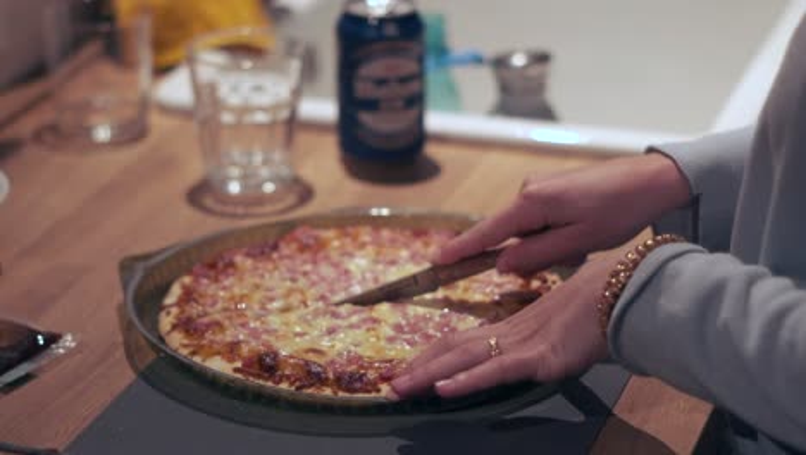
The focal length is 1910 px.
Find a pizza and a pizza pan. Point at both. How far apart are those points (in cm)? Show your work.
Pizza: pixel (303, 314), depth ≈ 117.3 cm
Pizza pan: pixel (202, 249), depth ≈ 125.0 cm
Offset across the image ≈ 8.1 cm
Depth offset = 125.0 - 117.3 = 7.7 cm
Total distance = √(offset across the image² + depth offset²) = √(8.1² + 7.7²) = 11.2 cm
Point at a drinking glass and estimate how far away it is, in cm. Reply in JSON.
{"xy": [247, 118], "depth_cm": 141.3}
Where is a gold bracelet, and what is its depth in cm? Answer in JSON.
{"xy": [626, 276], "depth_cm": 103.2}
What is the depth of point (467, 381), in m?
1.061
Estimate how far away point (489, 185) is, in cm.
137.6
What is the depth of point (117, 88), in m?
1.535
